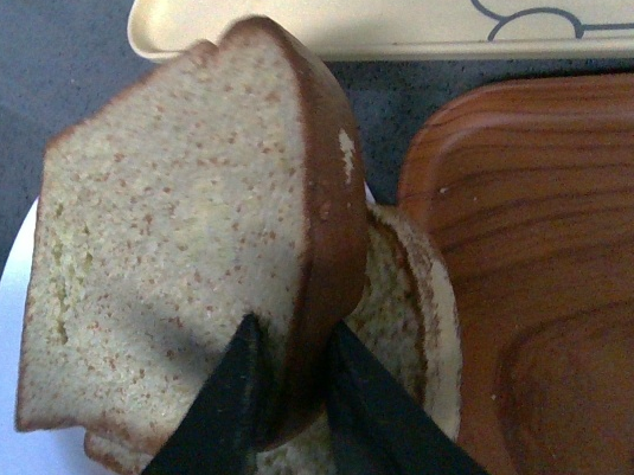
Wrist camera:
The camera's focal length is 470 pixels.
fingers-to-slice at [203, 204] vertical offset, tool frame: Up by 17mm.
the plate at [43, 467] in-plane TCP correction: Left by 96mm, down by 115mm.
the plate at [43, 467] forward offset from the fingertips along the gripper's pointing direction: 42mm.
the slice at [203, 204] lateral position vs fingertips: Left by 20mm.
fingers to the slice at [203, 204] forward along the tool axis: 25mm.
